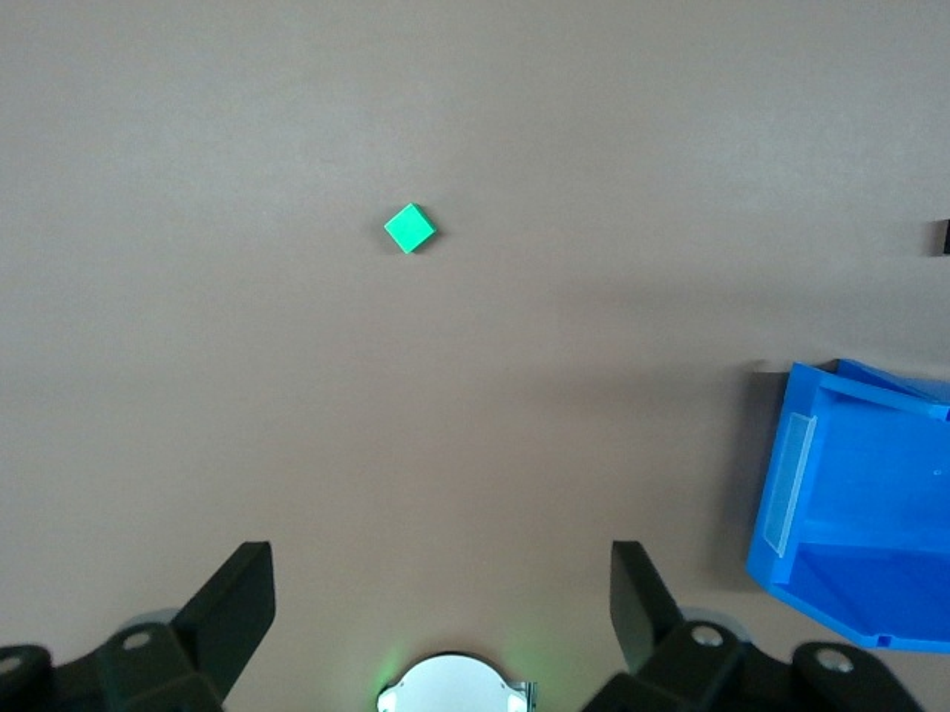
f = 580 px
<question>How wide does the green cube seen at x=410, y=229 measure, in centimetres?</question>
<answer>3.8 cm.</answer>
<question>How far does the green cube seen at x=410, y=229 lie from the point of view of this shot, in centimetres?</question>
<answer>55.9 cm.</answer>
